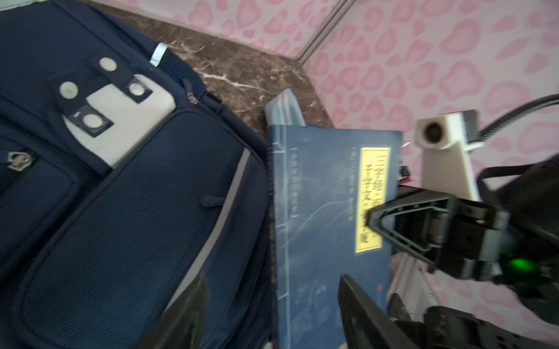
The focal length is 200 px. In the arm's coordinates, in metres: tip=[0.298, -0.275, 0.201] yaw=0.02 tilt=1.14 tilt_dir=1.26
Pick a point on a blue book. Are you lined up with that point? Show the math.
Blue book: pixel (334, 169)
Where the gripper would land, going straight down: (186, 298)
Gap right in the picture: about 0.061 m
Gap up in the picture: about 0.084 m
Picture right, in the arm's axes = (cos(yaw), sin(yaw)) = (cos(0.02), sin(0.02)) = (1.000, 0.020)
Picture up, in the arm's axes = (-sin(yaw), cos(yaw)) = (-0.020, 1.000)
Move = gap right * picture right + gap up * picture up = 0.061 * (1.000, 0.020) + 0.084 * (-0.020, 1.000) = (0.059, 0.085) m
Target = tip + move = (0.298, -0.275) + (0.059, 0.085) = (0.357, -0.190) m
Distance to move = sqrt(0.059^2 + 0.085^2) = 0.103 m
Lined up (within 0.02 m)? 0.103 >= 0.02, so no
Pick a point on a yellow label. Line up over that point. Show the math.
Yellow label: pixel (375, 156)
Where the gripper would land, going straight down: (186, 298)
Gap right in the picture: about 0.099 m
Gap up in the picture: about 0.100 m
Picture right, in the arm's axes = (cos(yaw), sin(yaw)) = (cos(0.02), sin(0.02)) = (1.000, 0.020)
Picture up, in the arm's axes = (-sin(yaw), cos(yaw)) = (-0.020, 1.000)
Move = gap right * picture right + gap up * picture up = 0.099 * (1.000, 0.020) + 0.100 * (-0.020, 1.000) = (0.097, 0.102) m
Target = tip + move = (0.298, -0.275) + (0.097, 0.102) = (0.395, -0.173) m
Distance to move = sqrt(0.097^2 + 0.102^2) = 0.141 m
Lined up before the move (within 0.02 m)? 0.141 >= 0.02, so no
